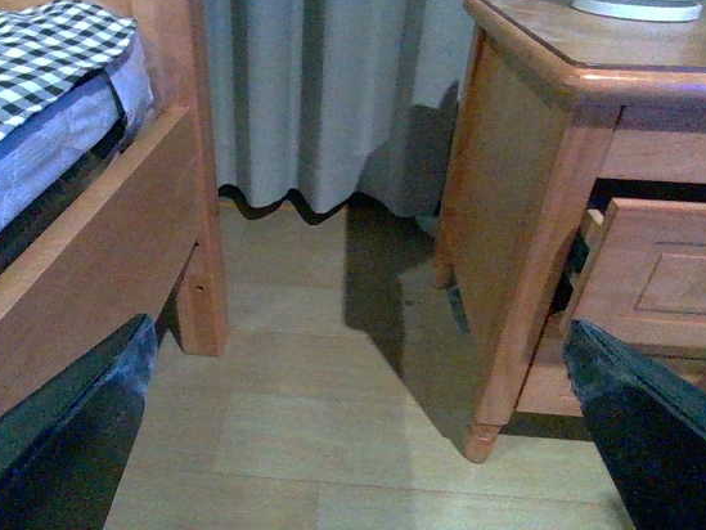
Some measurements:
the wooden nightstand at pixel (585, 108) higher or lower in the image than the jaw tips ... Higher.
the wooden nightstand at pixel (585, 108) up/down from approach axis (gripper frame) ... Down by 1.8 in.
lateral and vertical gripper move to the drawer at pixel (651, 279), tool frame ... Right by 11.3 in; down by 7.5 in.
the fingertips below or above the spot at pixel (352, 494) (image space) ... Above.
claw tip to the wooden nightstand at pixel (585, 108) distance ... 14.4 in.
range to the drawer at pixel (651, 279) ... 17.4 in.
